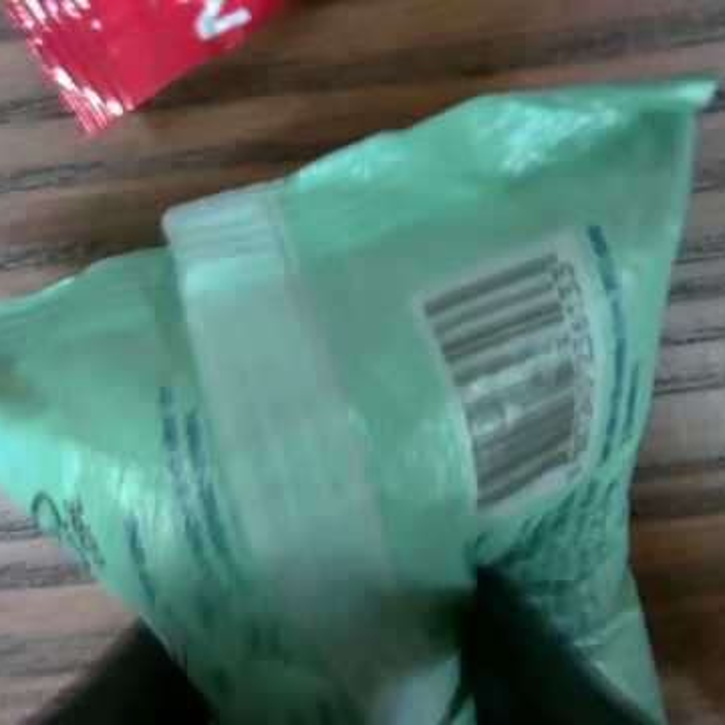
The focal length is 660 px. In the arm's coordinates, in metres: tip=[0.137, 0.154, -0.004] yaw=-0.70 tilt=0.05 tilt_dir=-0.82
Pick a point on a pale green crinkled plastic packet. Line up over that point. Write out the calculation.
Pale green crinkled plastic packet: at (421, 284)
Going straight down, the gripper lands at: (338, 548)
Error right in the picture ~ 0.008 m
Error up in the picture ~ 0.051 m
Picture right, in the arm's axes = (cos(yaw), sin(yaw)) = (cos(-0.70), sin(-0.70)) = (0.765, -0.644)
Picture up, in the arm's axes = (-sin(yaw), cos(yaw)) = (0.644, 0.765)
Move = error right * picture right + error up * picture up = 0.008 * (0.765, -0.644) + 0.051 * (0.644, 0.765) = (0.039, 0.034) m
New position = tip + move = (0.137, 0.154) + (0.039, 0.034) = (0.176, 0.188) m
Length of the move = sqrt(0.039**2 + 0.034**2) = 0.052 m
Lined up to begin with (within 0.02 m)? 0.052 >= 0.02, so no
